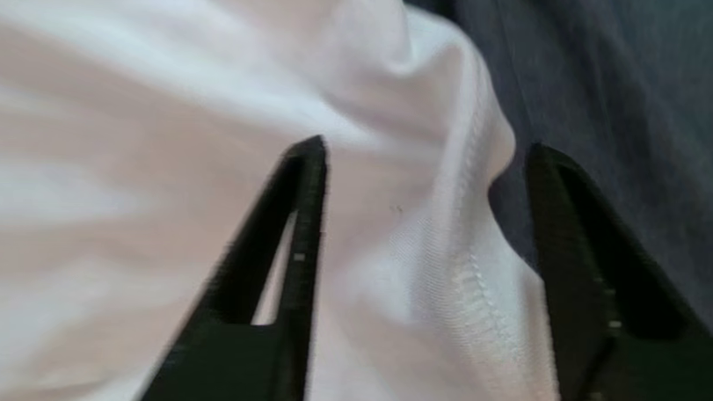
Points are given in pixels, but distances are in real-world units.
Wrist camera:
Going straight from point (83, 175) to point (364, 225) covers 9.2 centimetres.
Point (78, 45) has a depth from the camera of 17.6 centimetres.
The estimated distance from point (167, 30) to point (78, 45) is 3.0 centimetres.
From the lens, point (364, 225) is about 16.6 centimetres away.
